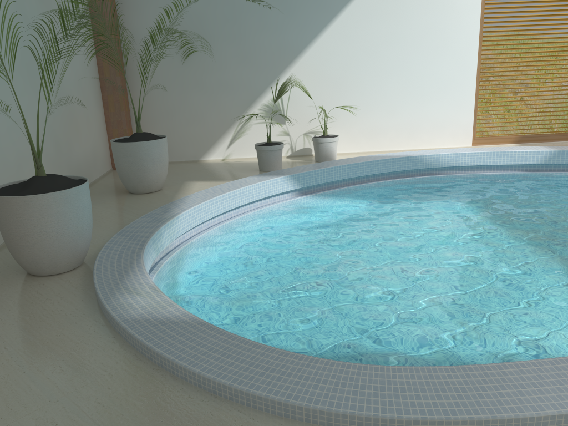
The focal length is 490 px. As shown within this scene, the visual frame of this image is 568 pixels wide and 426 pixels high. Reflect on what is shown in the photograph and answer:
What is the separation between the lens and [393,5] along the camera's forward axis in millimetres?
7325

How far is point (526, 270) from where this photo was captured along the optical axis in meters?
3.96

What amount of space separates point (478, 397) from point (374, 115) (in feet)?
20.5

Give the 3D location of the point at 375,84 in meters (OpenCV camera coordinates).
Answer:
(1.42, -1.99, 7.64)

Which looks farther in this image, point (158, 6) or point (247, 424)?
point (158, 6)

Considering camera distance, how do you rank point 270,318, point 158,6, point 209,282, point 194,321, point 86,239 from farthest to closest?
point 158,6, point 209,282, point 86,239, point 270,318, point 194,321

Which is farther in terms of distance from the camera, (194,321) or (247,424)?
(194,321)

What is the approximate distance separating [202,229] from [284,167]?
2.14 meters

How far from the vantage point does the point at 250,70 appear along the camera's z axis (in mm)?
7500

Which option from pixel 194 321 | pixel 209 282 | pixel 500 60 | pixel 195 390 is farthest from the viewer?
pixel 500 60

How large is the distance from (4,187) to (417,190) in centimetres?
481

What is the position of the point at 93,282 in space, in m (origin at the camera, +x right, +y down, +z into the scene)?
(-1.35, 0.49, 3.48)

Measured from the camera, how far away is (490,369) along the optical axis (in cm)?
218

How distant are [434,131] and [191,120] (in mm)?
3858

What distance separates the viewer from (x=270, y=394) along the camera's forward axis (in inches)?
82.0

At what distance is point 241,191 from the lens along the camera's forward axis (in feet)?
18.6

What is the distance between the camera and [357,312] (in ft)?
11.2

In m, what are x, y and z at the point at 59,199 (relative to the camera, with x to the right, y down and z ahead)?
(-1.56, -0.09, 3.41)

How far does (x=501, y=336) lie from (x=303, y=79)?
543 cm

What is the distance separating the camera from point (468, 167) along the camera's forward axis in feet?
24.3

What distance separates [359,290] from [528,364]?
1632mm

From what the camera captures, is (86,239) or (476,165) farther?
(476,165)

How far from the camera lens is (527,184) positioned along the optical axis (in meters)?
6.61
